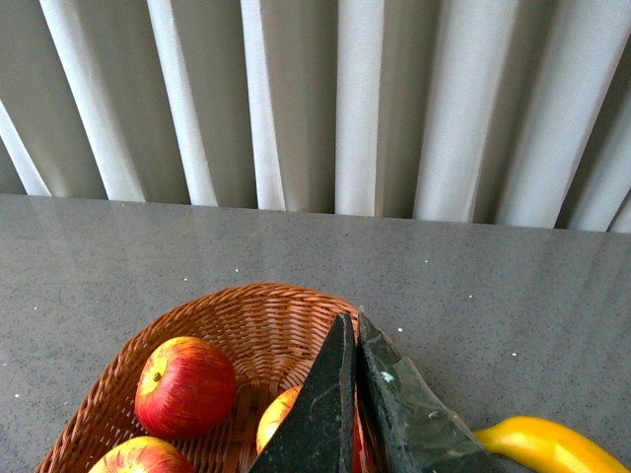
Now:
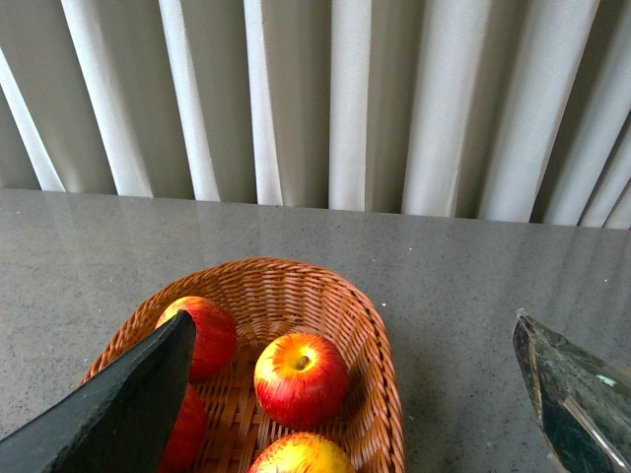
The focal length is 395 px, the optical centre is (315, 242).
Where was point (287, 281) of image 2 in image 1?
[292, 310]
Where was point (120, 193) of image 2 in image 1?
[110, 198]
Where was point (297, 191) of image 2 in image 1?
[301, 194]
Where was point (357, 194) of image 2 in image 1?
[366, 198]
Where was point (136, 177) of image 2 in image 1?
[126, 181]
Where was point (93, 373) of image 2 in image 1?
[65, 440]
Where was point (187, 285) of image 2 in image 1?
[179, 317]
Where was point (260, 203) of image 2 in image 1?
[261, 208]
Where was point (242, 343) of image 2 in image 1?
[242, 383]
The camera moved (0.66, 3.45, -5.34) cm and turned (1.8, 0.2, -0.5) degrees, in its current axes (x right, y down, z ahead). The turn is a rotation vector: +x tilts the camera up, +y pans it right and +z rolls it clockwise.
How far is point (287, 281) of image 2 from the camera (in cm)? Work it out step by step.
In image 1: (292, 310)
Lens distortion: small
With the camera's turn undone = (292, 310) rotated by (-1.8, -0.2, 0.5) degrees = (290, 323)
Disparity in y = 323 - 281 = 42 px
Pixels from centre = 323 - 242 = 81 px
Depth = (focal length * move down - pixels from centre * move ahead) / disparity = (395 * 3.45 - 81 * (-5.34)) / 42 = (1362.75 - (-432.54)) / 42 = 1795.29 / 42 = 42.7 cm
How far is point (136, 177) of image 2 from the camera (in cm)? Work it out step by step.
In image 1: (126, 181)
Lens distortion: small
With the camera's turn undone = (126, 181) rotated by (-1.8, -0.2, 0.5) degrees = (126, 192)
Disparity in y = 192 - 177 = 15 px
Pixels from centre = 192 - 242 = -50 px
Depth = (focal length * move down - pixels from centre * move ahead) / disparity = (395 * 3.45 - (-50) * (-5.34)) / 15 = (1362.75 - 267) / 15 = 1095.75 / 15 = 73.0 cm
